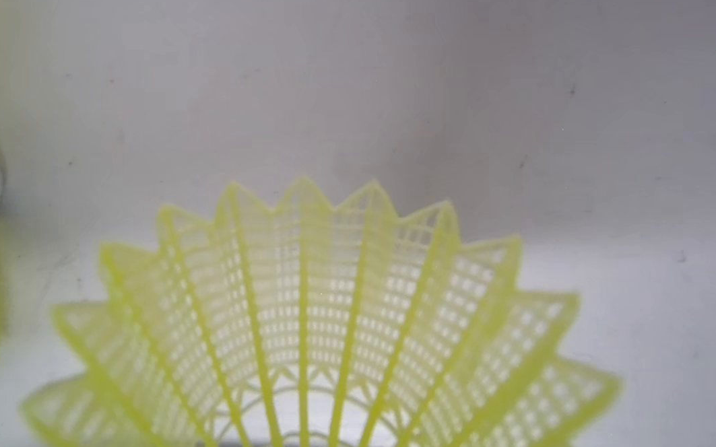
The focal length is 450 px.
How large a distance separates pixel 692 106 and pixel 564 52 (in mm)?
36

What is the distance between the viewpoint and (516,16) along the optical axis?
14.1 cm

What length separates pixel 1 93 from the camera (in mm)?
164

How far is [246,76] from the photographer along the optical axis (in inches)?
5.95

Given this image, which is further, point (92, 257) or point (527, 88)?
point (92, 257)

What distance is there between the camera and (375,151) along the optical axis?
0.489 ft

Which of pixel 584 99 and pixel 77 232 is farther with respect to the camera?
pixel 77 232

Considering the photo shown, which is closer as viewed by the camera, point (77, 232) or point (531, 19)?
point (531, 19)

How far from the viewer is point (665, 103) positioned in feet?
0.46

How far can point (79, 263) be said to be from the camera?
0.17 meters

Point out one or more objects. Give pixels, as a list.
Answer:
- shuttlecock (312, 411)

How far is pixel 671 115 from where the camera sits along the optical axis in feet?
0.46

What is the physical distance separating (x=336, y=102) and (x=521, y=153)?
0.06m

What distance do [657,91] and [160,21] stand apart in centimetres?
15.3

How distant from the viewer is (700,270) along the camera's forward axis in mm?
142

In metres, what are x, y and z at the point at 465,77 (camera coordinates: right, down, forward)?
(0.031, -0.040, 0.144)

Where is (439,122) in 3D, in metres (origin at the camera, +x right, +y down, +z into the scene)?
(0.024, -0.028, 0.146)
